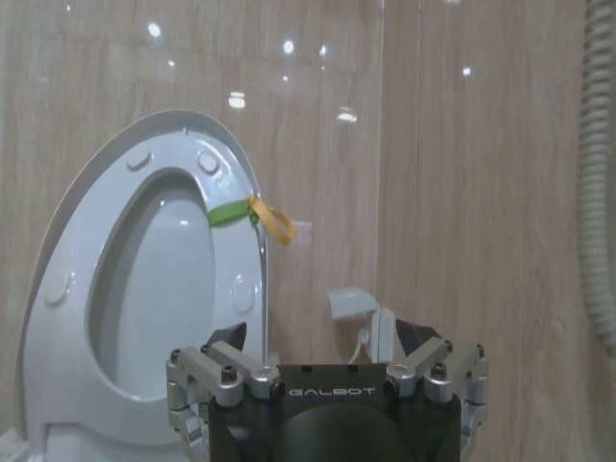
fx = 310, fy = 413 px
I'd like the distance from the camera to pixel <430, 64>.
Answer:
about 59.0cm
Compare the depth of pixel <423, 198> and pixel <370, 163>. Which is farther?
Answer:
pixel <370, 163>
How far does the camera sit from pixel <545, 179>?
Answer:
about 31.0cm
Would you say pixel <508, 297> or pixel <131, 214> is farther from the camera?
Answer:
pixel <131, 214>
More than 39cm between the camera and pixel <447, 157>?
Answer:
yes
